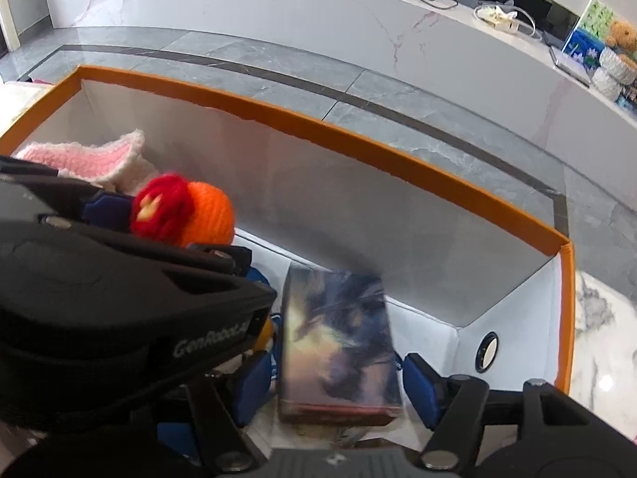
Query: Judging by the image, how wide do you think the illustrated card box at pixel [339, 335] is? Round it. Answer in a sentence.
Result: Side to side, the width of the illustrated card box at pixel [339, 335] is about 6 centimeters.
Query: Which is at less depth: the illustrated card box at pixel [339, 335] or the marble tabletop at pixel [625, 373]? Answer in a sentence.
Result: Of the two, the illustrated card box at pixel [339, 335] and the marble tabletop at pixel [625, 373], the one nearest the camera is the illustrated card box.
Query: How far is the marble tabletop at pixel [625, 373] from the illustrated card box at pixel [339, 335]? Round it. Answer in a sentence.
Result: The segment joining the marble tabletop at pixel [625, 373] and the illustrated card box at pixel [339, 335] has a length of 28 centimeters.
